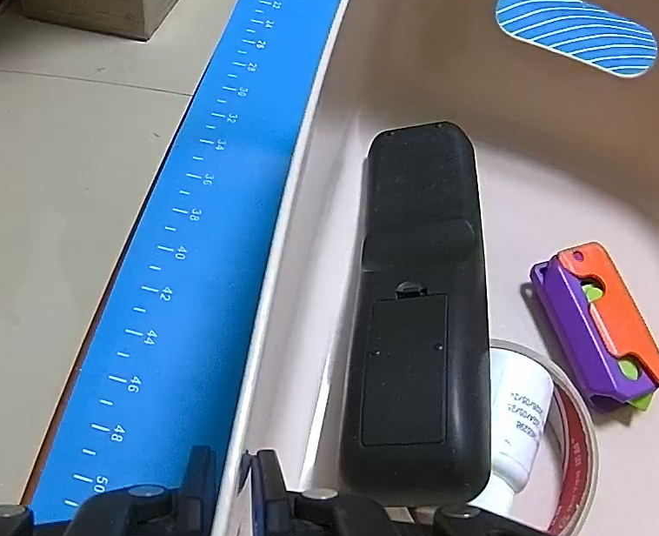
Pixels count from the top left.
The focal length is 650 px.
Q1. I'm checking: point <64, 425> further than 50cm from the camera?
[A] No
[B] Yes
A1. A

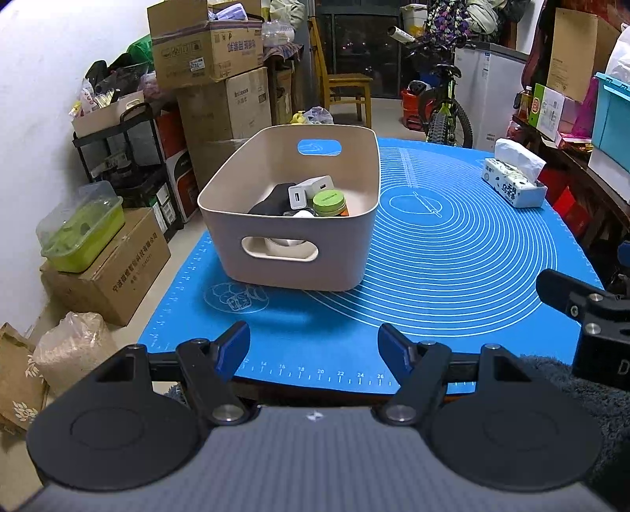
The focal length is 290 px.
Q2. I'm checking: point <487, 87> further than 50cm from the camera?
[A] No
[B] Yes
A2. B

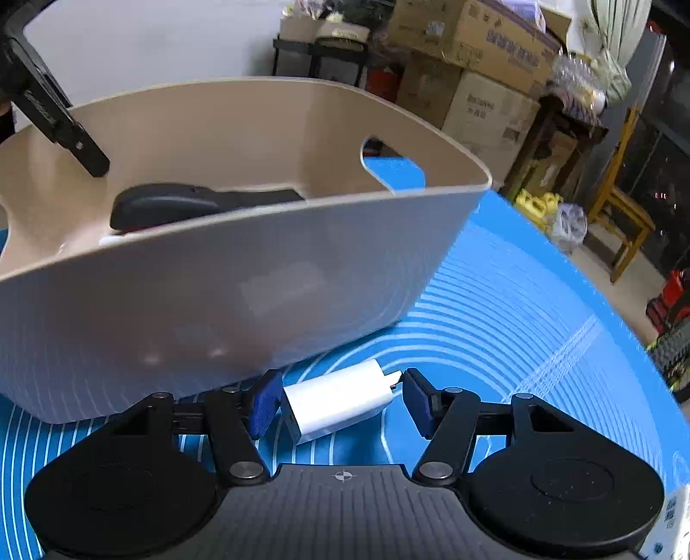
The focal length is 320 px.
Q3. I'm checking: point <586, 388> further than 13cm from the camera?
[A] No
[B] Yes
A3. B

